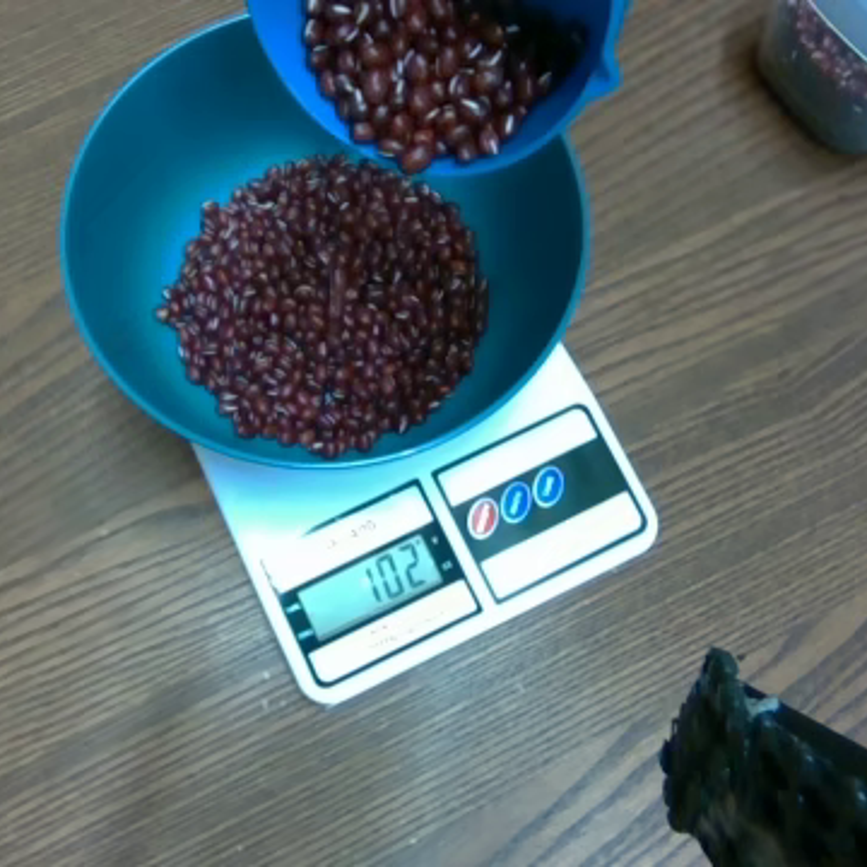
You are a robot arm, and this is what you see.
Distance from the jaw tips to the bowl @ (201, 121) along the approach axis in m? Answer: 0.243
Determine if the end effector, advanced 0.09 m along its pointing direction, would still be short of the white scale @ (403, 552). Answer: Yes.
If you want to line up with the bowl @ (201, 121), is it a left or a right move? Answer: left
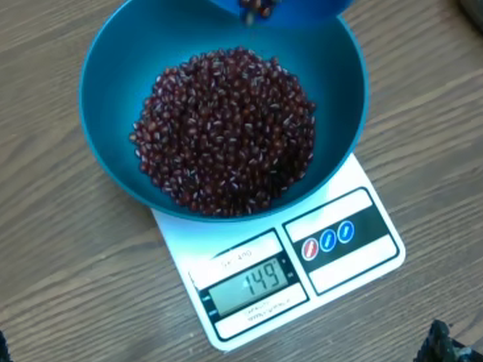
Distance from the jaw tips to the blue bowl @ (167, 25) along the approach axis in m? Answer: 0.247
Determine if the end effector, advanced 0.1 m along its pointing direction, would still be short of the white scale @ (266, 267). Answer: Yes.
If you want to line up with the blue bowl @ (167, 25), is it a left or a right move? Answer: left
